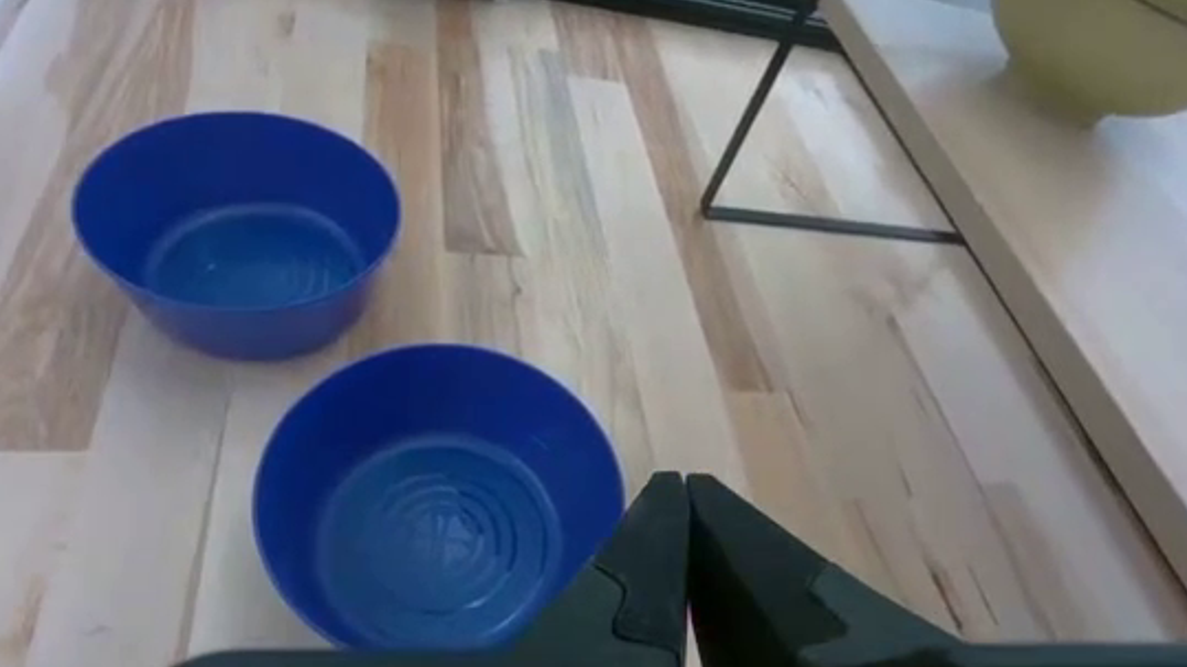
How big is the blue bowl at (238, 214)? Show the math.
Physical size ≈ 12.0 cm
Edge pixels: (94, 161), (367, 288)
Size in the image = √((367 − 94)² + (288 − 161)²) = 301 px
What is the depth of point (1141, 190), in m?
0.277
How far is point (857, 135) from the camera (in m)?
0.561
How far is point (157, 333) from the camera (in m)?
0.294
